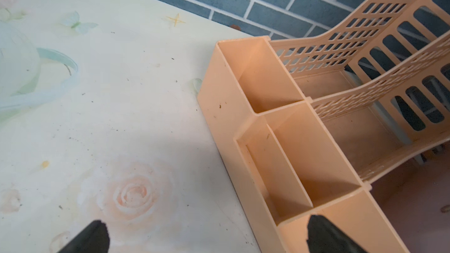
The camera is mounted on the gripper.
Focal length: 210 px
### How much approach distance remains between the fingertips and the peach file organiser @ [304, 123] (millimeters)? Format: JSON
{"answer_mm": 114}

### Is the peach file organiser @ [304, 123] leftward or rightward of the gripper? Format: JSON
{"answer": "right"}

